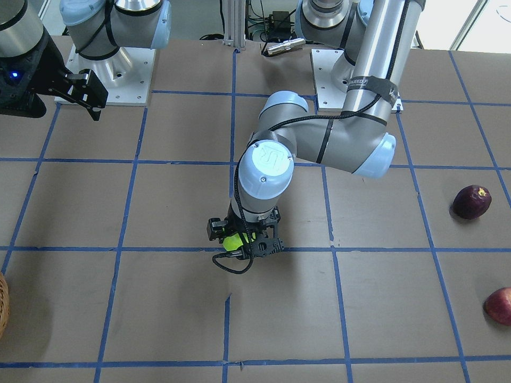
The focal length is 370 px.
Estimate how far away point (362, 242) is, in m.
0.879
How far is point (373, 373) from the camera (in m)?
0.740
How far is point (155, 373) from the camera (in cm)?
71.9
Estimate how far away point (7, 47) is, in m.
0.421
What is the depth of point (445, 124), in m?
1.080
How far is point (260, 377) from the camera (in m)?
0.722
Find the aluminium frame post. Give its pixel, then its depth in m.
(234, 10), 1.082 m
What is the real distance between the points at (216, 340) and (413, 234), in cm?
52.1
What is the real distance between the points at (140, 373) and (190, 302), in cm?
16.1
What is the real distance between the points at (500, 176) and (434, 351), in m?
0.519
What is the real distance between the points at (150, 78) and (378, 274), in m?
0.836
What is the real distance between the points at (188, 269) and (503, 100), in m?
1.065
